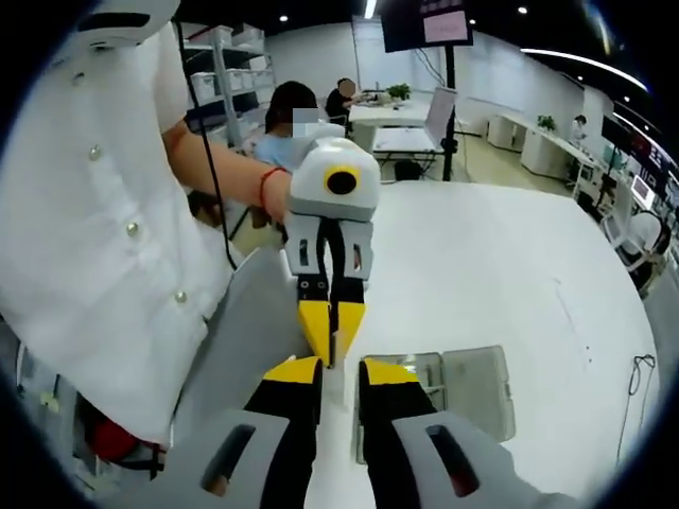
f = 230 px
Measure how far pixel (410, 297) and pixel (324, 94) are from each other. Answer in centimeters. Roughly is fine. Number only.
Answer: 455
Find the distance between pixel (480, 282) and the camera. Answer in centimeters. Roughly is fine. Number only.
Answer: 41
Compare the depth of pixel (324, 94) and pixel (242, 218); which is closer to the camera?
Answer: pixel (242, 218)
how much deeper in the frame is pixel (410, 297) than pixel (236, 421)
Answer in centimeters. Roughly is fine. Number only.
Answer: 36
